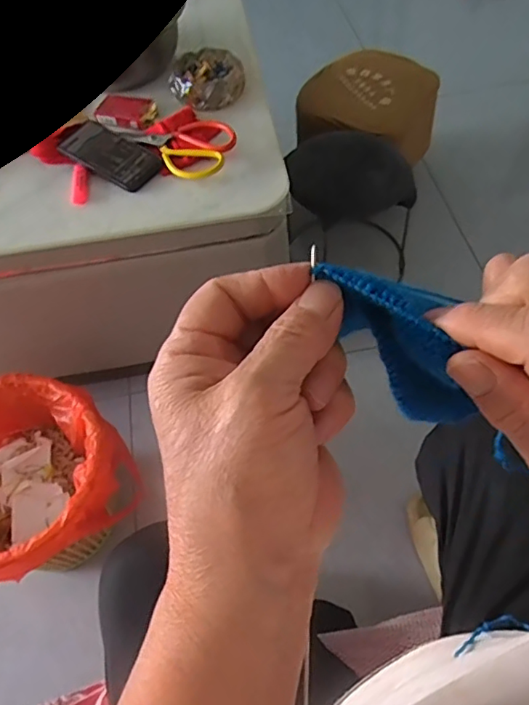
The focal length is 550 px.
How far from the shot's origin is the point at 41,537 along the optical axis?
72.8 cm

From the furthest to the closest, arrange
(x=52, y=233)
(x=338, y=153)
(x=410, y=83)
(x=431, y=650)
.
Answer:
(x=410, y=83) > (x=338, y=153) > (x=52, y=233) > (x=431, y=650)

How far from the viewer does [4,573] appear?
71.1 centimetres

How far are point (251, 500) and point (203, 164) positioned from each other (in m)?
0.73

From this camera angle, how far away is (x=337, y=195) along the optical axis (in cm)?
112.9

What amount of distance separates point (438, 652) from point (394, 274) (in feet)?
3.06

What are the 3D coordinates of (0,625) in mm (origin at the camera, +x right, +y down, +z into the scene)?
(-439, 454, 922)

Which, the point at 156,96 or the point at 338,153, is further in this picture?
the point at 338,153

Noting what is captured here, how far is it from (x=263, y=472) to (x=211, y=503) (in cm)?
1.9

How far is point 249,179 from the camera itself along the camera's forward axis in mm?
801

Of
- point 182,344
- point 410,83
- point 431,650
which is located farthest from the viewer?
point 410,83

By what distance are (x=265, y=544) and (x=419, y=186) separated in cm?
117.0

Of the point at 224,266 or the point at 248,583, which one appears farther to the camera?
the point at 224,266

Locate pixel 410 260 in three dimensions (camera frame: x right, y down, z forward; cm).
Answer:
(32.0, -20.2, 121.8)

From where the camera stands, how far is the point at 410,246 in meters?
1.20

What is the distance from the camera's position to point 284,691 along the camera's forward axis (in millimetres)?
201

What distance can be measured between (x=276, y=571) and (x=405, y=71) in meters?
1.32

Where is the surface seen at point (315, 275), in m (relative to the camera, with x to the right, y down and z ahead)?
(0.020, -0.030, 0.214)

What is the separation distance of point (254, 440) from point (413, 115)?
122.9 cm

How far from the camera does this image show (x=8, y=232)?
0.80 metres

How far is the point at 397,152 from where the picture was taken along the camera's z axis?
3.519 ft

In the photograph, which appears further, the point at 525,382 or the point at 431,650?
the point at 431,650

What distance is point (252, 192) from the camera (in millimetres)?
783
